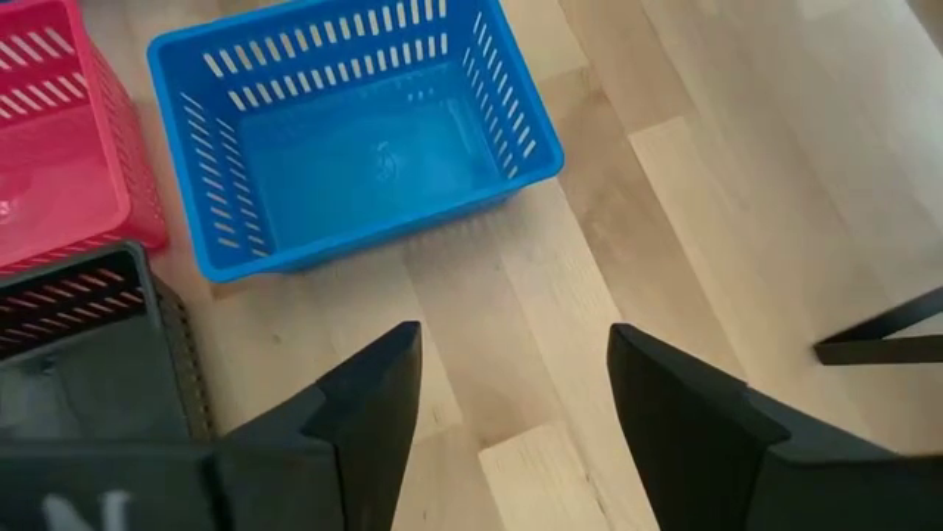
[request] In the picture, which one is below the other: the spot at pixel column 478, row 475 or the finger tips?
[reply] the spot at pixel column 478, row 475
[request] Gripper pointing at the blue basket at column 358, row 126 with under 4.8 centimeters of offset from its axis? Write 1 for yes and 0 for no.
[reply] 0
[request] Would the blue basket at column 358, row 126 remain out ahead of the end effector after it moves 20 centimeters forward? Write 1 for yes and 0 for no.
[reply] 0
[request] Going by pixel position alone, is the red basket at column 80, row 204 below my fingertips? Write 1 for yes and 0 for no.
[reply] 0
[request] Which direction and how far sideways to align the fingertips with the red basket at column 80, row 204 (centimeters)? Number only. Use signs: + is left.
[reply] +21.2
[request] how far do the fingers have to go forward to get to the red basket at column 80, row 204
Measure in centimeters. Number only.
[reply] 14.3
